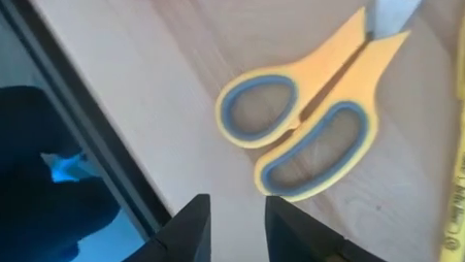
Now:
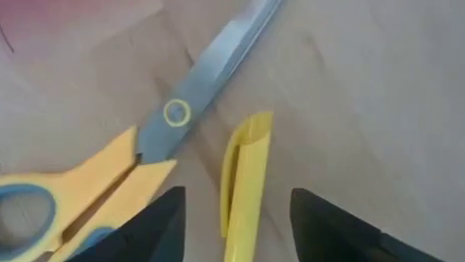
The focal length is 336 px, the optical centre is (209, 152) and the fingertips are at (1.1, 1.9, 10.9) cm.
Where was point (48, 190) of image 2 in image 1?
[287, 76]
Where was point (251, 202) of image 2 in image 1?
out of view
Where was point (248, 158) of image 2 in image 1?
out of view
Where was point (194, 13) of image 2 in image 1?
out of view
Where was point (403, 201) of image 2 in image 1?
out of view
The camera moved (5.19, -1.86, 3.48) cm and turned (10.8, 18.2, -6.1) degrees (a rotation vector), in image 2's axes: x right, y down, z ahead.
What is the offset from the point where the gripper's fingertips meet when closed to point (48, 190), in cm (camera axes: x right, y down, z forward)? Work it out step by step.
Same point in image 1: (287, 76)
Lens distortion: small
Without the rotation = (287, 76) rotated by (-10.8, -18.2, 6.1) degrees = (182, 145)
Disparity in x = 182 - 48 = 134 px
Pixels from centre = 182 - 209 = -27 px
Depth = (focal length * move right - pixels from centre * move ahead) / disparity = (336 * 5.19 - (-27) * 3.48) / 134 = (1743.84 - (-93.96)) / 134 = 1837.8 / 134 = 13.7 cm
Right of the camera = (x - centre x) * depth / focal length = (48 - 209) * 13.7 / 336 = -6.6 cm
Down from the camera = (y - centre y) * depth / focal length = (190 - 152) * 13.7 / 336 = 1.5 cm
Offset = (right, down, depth) - fingertips = (-6.6, 1.5, 13.7) - (1.1, 1.9, 10.9) = (-7.7, -0.4, 2.8) cm
Would the fingertips close on that exact spot? no
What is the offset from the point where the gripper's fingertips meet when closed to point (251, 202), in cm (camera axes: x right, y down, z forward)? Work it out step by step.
Same point in image 1: out of view, so can't triangulate
Depth by eye ~ 12.7 cm
Right of the camera = (x - centre x) * depth / focal length = (251 - 209) * 12.7 / 336 = 1.6 cm
Down from the camera = (y - centre y) * depth / focal length = (202 - 152) * 12.7 / 336 = 1.9 cm
Offset = (right, down, depth) - fingertips = (1.6, 1.9, 12.7) - (1.1, 1.9, 10.9) = (0.5, 0.0, 1.8) cm
Would the fingertips close on that exact spot? no
